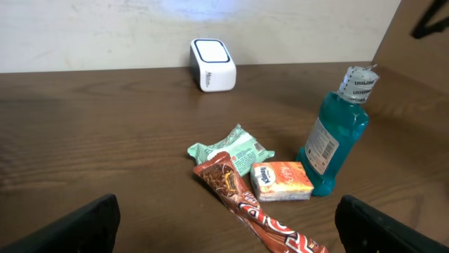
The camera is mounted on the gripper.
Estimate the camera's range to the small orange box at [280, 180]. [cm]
29.8
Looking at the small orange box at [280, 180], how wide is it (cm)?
5.3
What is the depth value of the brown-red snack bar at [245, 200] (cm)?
26.9
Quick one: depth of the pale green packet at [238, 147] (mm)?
330
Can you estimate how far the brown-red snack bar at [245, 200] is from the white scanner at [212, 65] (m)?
0.328
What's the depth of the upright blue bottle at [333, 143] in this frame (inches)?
10.9
